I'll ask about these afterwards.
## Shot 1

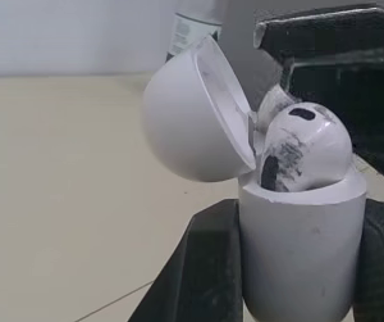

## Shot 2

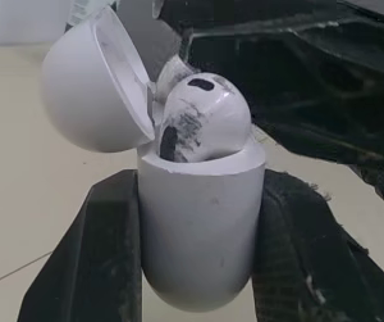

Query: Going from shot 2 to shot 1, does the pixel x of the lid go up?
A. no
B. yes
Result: B
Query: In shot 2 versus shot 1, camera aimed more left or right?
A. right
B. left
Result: A
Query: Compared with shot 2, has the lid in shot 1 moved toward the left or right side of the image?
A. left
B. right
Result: B
